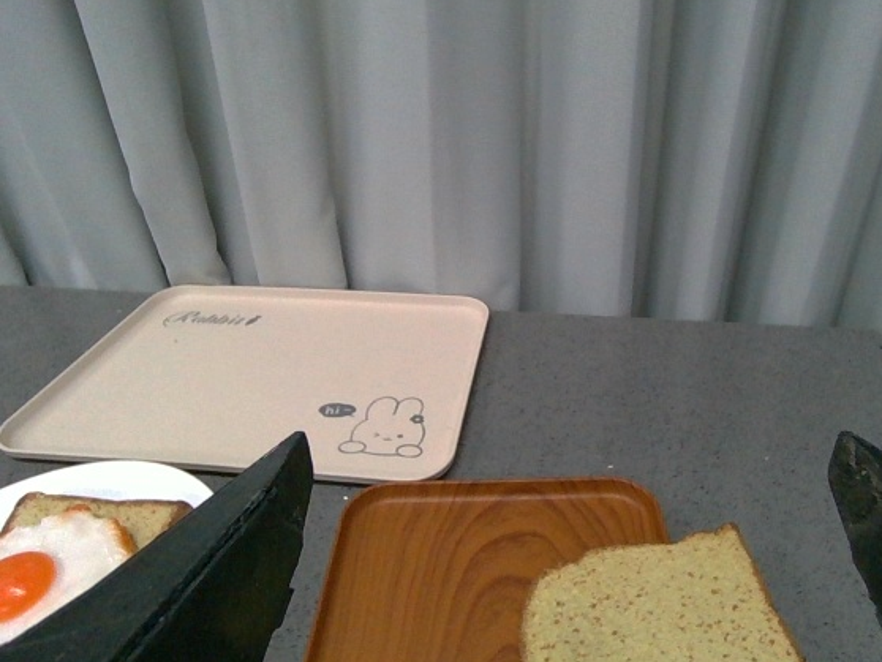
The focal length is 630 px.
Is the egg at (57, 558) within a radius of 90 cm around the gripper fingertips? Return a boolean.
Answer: true
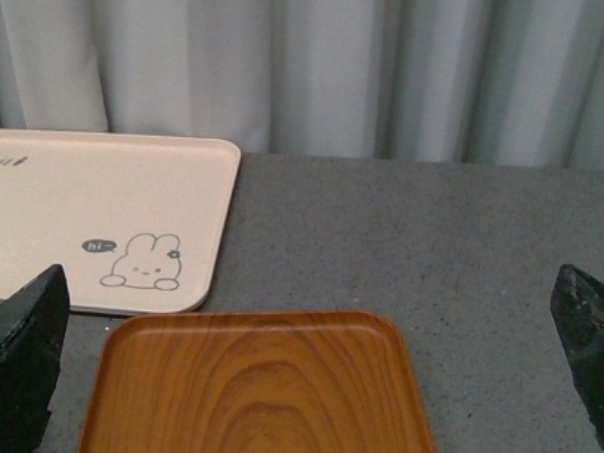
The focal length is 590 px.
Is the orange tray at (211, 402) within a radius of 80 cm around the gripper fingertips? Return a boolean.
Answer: true
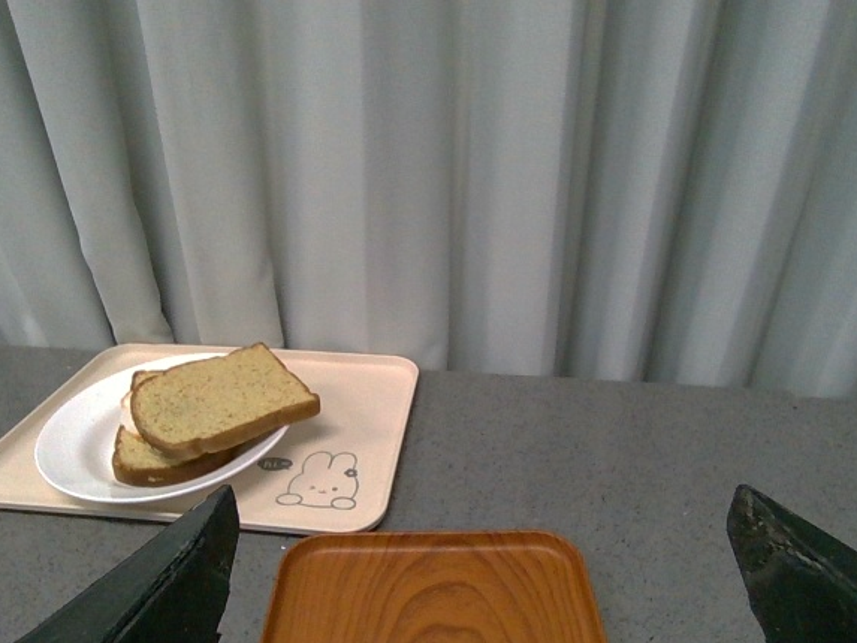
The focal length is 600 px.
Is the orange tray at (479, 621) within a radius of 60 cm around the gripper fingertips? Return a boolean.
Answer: true
